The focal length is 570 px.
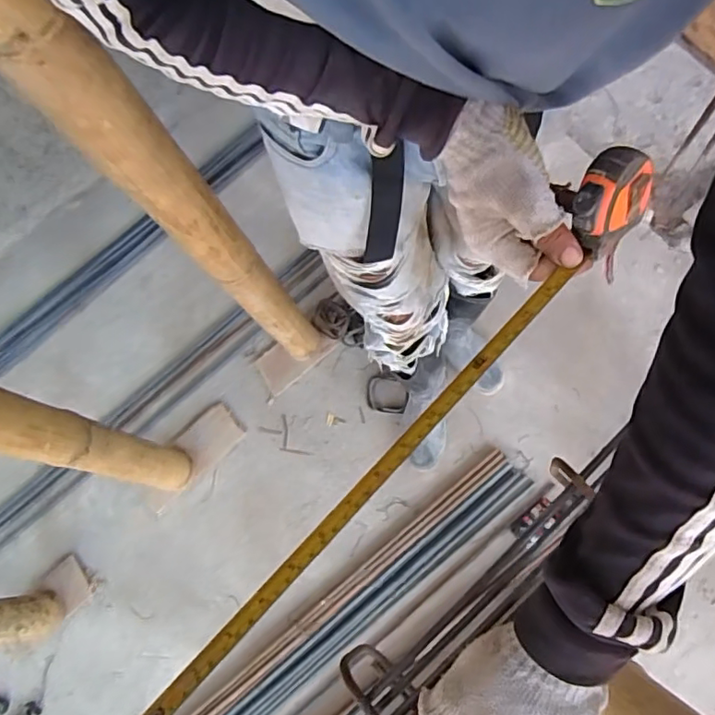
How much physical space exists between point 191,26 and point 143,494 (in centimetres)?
117.0

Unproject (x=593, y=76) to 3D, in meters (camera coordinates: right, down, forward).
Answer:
(0.154, -0.179, 0.365)

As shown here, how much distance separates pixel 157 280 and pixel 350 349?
1.683 ft

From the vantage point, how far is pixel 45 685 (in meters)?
1.242

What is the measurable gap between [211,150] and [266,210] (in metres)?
0.193

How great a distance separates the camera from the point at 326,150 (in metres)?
0.544

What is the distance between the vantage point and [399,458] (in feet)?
1.172

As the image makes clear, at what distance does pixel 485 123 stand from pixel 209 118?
4.368 feet

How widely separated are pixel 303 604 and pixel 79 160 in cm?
120.9

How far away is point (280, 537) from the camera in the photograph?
1.268 metres

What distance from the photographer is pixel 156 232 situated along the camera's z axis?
4.958 ft

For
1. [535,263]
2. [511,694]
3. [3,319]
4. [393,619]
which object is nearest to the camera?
[511,694]

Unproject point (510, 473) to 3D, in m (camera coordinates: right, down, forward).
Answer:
(0.354, 0.269, 1.245)

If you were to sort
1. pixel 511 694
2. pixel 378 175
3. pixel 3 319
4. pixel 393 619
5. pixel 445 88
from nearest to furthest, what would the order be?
pixel 511 694
pixel 445 88
pixel 378 175
pixel 393 619
pixel 3 319

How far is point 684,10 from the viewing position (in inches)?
10.56

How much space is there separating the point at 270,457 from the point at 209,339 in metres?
0.338

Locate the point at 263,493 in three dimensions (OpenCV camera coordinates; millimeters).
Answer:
(-206, 317, 1313)

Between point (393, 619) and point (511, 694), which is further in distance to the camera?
point (393, 619)

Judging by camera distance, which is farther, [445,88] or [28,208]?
[28,208]

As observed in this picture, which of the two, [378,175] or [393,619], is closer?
[378,175]

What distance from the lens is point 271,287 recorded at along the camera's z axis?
102.8cm

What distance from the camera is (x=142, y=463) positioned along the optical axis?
1116 mm

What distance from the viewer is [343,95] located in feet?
1.259
